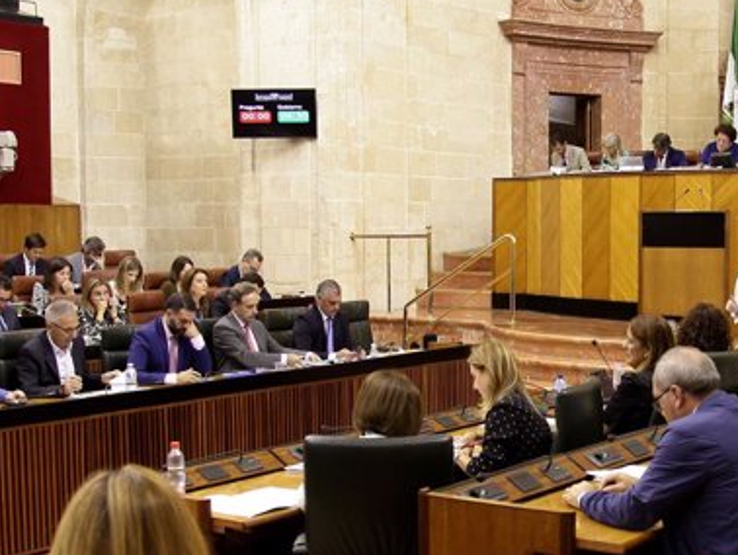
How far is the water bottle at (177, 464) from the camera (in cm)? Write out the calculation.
Edge pixels: (177, 440), (177, 492)
Real size ≈ 17.3 cm
Size in pixels = 492 - 440 = 52 px
Focal length ≈ 1190 px
Depth = focal length * real size / size in pixels = 1190 * 17.3 / 52 = 395.9 cm
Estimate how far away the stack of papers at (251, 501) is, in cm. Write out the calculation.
Edge pixels: (211, 509), (303, 494)
Real size ≈ 30.7 cm
Size in pixels = sqrt((303 - 211)^2 + (509 - 494)^2) = 93 px
Depth = focal length * real size / size in pixels = 1190 * 30.7 / 93 = 392.8 cm
